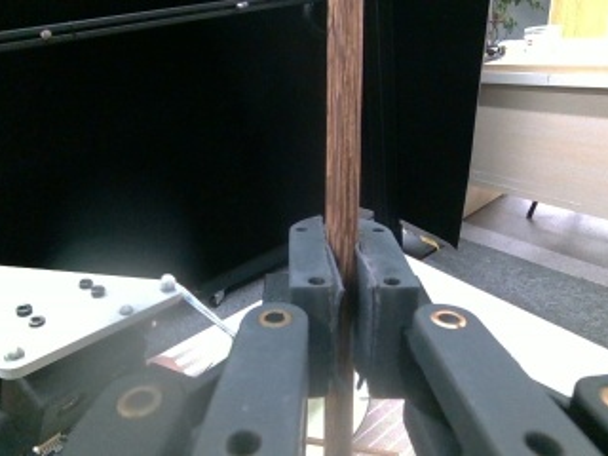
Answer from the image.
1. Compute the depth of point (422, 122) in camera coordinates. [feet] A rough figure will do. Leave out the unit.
5
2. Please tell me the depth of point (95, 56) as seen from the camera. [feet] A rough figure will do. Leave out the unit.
3
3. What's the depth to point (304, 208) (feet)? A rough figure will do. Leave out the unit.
6
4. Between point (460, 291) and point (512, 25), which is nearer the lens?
point (460, 291)
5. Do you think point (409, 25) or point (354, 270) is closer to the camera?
point (354, 270)
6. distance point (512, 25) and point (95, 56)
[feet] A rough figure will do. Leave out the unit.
12
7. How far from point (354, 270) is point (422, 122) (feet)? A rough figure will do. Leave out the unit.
5
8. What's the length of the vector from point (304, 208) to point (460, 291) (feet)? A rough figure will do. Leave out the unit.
4
